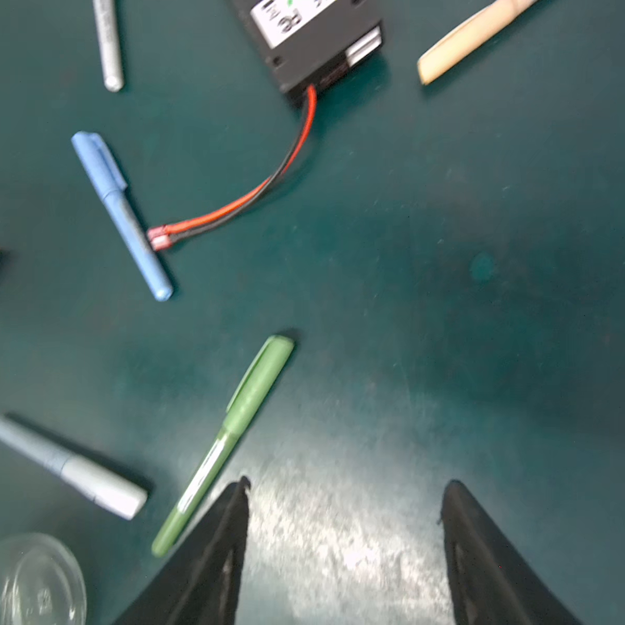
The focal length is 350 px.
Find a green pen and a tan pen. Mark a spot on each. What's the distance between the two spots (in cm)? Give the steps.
Green pen: at (269, 363), depth ≈ 19.6 cm
Tan pen: at (488, 22), depth ≈ 19.4 cm
Offset in the image plane ≈ 21.4 cm
Depth offset = 19.6 - 19.4 = 0.2 cm
Total distance = sqrt(offset in the image plane^2 + depth offset^2) = sqrt(21.4^2 + 0.2^2) = 21.4 cm
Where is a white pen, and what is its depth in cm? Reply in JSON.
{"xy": [116, 81], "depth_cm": 25.7}
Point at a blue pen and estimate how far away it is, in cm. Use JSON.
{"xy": [109, 183], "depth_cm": 24.0}
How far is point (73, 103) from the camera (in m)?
0.27
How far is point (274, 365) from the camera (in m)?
0.20
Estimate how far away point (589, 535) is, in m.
0.16
